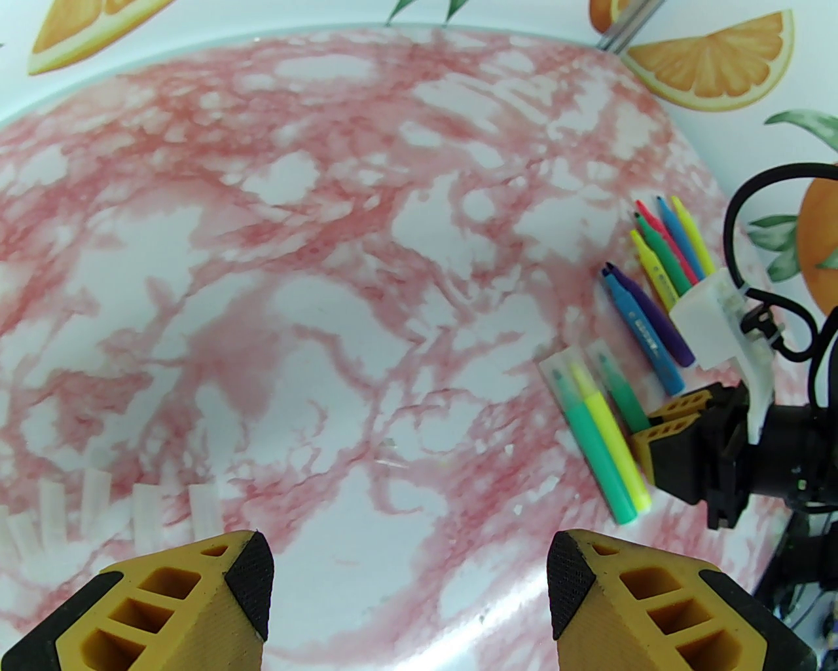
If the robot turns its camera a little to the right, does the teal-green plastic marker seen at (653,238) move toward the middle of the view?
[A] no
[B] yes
B
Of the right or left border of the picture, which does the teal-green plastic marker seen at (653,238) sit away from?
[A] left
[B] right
A
